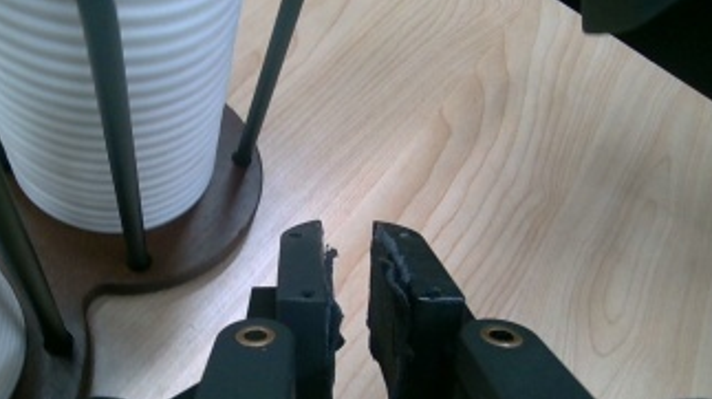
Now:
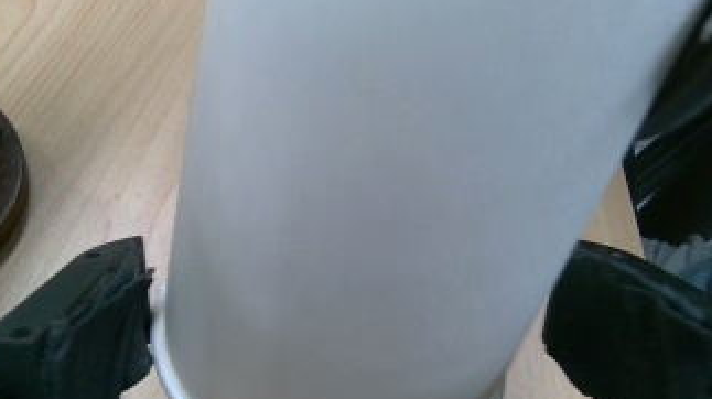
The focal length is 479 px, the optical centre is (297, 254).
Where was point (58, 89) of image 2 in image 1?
[296, 128]
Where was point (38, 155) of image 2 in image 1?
[267, 184]
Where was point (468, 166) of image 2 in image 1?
out of view
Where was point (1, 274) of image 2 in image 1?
[214, 283]
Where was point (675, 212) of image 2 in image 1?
out of view
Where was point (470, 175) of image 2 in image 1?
out of view
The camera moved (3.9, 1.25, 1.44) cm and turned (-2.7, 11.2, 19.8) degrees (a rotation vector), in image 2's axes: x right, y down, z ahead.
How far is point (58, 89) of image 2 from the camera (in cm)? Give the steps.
In image 1: (296, 128)
Lens distortion: small
Corrected for the turn = (296, 128) rotated by (2.7, -11.2, -19.8) degrees = (153, 125)
Shift in x = 153 - 58 = 95 px
Pixels from centre = 153 - 297 = -144 px
Depth = (focal length × move right - pixels from centre × move ahead) / shift = (479 × 3.9 - (-144) × 1.44) / 95 = (1868.1 - (-207.36)) / 95 = 2075.46 / 95 = 21.8 cm
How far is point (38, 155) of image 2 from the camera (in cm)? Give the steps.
In image 1: (267, 184)
Lens distortion: small
Corrected for the turn = (267, 184) rotated by (2.7, -11.2, -19.8) degrees = (145, 190)
Shift in x = 145 - 38 = 107 px
Pixels from centre = 145 - 297 = -152 px
Depth = (focal length × move right - pixels from centre × move ahead) / shift = (479 × 3.9 - (-152) × 1.44) / 107 = (1868.1 - (-218.88)) / 107 = 2086.98 / 107 = 19.5 cm
